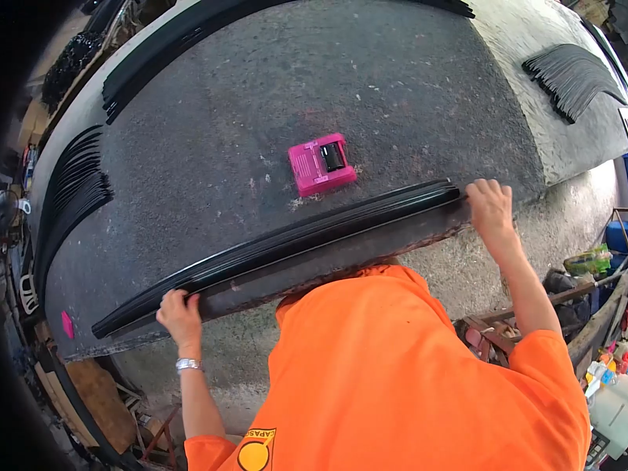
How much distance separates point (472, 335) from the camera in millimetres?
1180

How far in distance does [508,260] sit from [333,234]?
1.091 ft

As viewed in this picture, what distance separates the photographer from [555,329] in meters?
0.22

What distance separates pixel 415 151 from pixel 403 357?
392 mm

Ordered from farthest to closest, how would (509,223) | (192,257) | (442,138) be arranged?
(192,257) > (442,138) > (509,223)

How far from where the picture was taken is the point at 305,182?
43.9 cm

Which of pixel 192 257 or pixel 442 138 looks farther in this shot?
pixel 192 257

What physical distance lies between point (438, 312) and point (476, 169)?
0.32m

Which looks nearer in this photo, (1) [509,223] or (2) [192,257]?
(1) [509,223]

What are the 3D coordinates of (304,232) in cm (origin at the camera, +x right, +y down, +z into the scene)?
(-1.8, -0.5, 47.1)

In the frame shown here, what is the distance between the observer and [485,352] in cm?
92.2

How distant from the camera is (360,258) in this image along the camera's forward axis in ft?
1.53

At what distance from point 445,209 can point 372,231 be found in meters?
0.16

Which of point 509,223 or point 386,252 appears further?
point 386,252

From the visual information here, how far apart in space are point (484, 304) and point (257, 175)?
1541mm

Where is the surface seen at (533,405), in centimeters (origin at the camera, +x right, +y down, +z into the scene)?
(20.3, 17.0, 11.5)

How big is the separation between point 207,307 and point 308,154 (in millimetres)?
399

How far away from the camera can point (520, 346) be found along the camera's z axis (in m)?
0.23

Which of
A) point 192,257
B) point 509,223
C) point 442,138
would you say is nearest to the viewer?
point 509,223

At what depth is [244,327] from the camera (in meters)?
1.35

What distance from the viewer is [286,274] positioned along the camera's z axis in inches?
18.79

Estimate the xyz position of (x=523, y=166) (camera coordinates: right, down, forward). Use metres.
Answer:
(0.497, -0.179, 0.407)

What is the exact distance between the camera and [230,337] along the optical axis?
4.435 ft
